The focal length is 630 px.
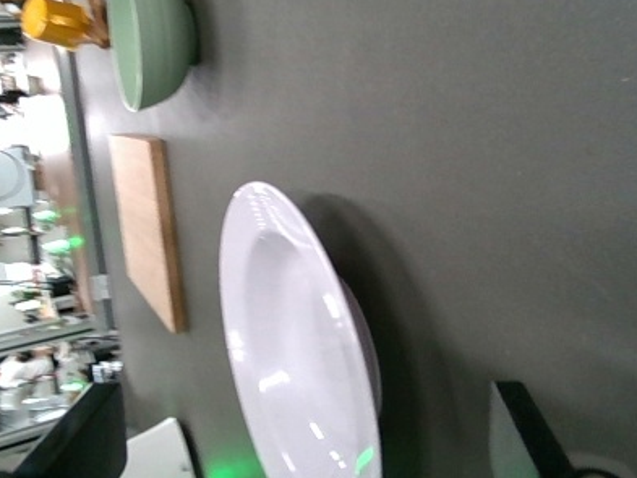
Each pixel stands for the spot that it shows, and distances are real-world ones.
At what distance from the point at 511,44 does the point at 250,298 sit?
279 millimetres

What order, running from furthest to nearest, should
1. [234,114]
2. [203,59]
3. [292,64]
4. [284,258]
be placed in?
[203,59], [234,114], [284,258], [292,64]

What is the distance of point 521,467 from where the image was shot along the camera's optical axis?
4.94 inches

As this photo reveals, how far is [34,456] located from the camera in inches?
4.84

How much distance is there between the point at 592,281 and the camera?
201 mm

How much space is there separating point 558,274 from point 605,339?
0.026 metres

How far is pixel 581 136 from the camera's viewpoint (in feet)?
0.633

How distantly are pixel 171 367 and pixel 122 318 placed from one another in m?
0.483

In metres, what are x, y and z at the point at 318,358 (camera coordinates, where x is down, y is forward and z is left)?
(0.074, 0.397, 0.000)

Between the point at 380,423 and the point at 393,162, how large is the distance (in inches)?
5.90

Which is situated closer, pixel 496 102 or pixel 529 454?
pixel 529 454

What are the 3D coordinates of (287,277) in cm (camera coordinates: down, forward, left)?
(2.4, 40.7, 1.9)

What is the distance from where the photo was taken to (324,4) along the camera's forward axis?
1.062 feet

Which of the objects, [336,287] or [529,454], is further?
[336,287]

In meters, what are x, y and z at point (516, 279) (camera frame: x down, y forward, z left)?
(0.015, 0.233, -0.074)

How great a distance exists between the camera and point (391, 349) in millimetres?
327

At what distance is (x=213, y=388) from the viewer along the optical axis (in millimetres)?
712

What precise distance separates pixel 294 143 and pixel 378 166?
0.101 metres

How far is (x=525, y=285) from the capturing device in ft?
0.751

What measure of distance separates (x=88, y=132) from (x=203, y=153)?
0.901 m

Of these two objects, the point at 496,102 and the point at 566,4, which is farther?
the point at 496,102

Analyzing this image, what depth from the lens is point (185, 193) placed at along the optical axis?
2.202 feet

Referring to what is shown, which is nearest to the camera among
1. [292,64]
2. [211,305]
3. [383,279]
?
[383,279]
